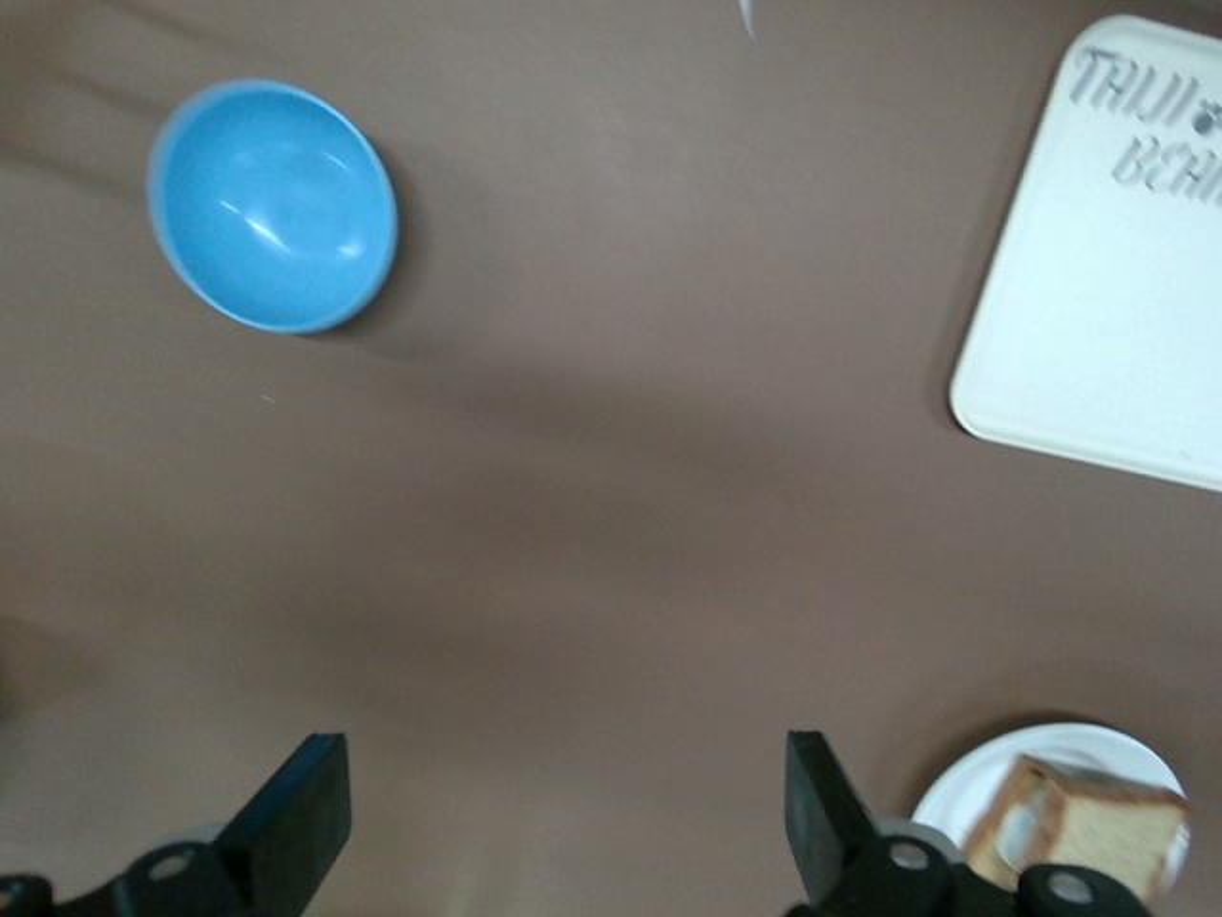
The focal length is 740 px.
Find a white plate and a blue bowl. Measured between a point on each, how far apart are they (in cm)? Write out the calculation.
White plate: pixel (961, 793), depth ≈ 58.0 cm
Blue bowl: pixel (273, 214), depth ≈ 45.3 cm
Offset in the image plane ≈ 63.6 cm
Depth offset = 58.0 - 45.3 = 12.7 cm
Straight-line distance = √(offset in the image plane² + depth offset²) = √(63.6² + 12.7²) = 64.9 cm
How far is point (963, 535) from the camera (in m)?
0.533
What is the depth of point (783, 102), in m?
0.452
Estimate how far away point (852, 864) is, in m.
0.105
